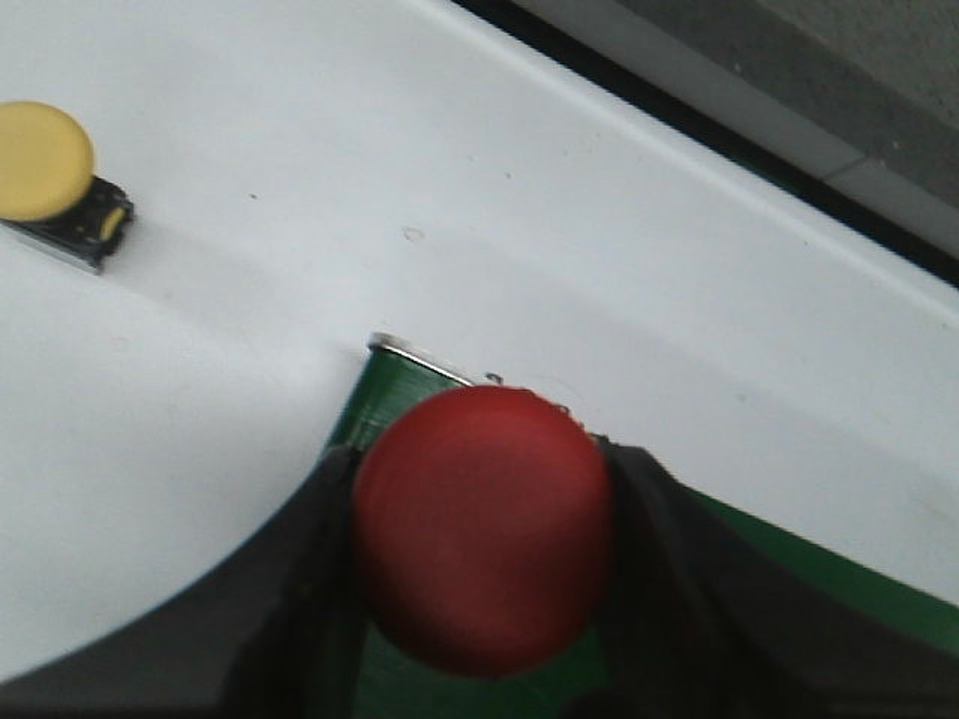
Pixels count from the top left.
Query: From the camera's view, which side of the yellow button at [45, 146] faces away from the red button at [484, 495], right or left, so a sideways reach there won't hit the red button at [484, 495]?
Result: Left.
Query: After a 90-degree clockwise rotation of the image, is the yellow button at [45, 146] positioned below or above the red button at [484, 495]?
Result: Above.
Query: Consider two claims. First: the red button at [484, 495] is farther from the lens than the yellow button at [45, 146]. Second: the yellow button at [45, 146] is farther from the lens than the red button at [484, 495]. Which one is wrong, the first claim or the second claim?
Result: The first claim.
